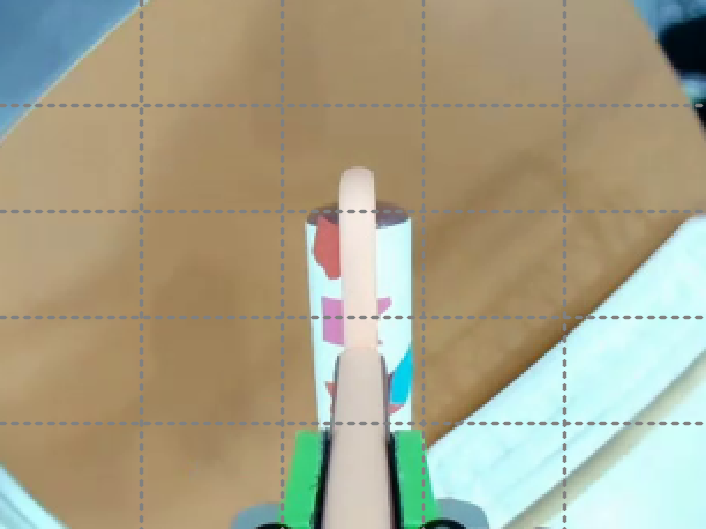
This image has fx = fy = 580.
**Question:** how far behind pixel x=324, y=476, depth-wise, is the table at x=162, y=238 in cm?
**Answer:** 23.5 cm.

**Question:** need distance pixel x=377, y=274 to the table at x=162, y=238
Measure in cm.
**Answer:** 22.6 cm.

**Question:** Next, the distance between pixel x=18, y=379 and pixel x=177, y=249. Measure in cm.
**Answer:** 15.1 cm.

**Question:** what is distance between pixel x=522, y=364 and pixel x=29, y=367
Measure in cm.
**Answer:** 35.8 cm.

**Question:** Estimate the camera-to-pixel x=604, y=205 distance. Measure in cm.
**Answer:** 40.0 cm.

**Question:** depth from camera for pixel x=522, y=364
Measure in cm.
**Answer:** 41.8 cm.

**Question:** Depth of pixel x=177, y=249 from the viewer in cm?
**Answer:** 36.5 cm.

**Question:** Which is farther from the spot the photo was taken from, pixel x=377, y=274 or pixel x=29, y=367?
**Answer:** Pixel x=29, y=367.

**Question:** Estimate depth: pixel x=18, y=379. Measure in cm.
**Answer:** 35.8 cm.

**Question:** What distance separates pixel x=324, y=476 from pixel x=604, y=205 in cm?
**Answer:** 34.5 cm.

